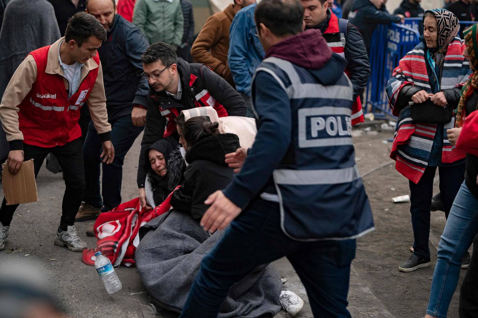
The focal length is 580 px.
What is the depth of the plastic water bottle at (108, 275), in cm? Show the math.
Edge pixels: (96, 252), (116, 292)
Physical span parallel to the image plane ≈ 29.5 cm
Apparent span = sqrt((116 - 96)^2 + (292 - 252)^2) = 45 px
Distance = focal length * physical span / apparent span = 580 * 29.5 / 45 = 380.2 cm
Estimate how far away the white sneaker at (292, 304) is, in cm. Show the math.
Edge pixels: (280, 292), (301, 309)
Physical span parallel to the image plane ≈ 17.1 cm
Apparent span = sqrt((301 - 280)^2 + (309 - 292)^2) = 27 px
Distance = focal length * physical span / apparent span = 580 * 17.1 / 27 = 367.3 cm
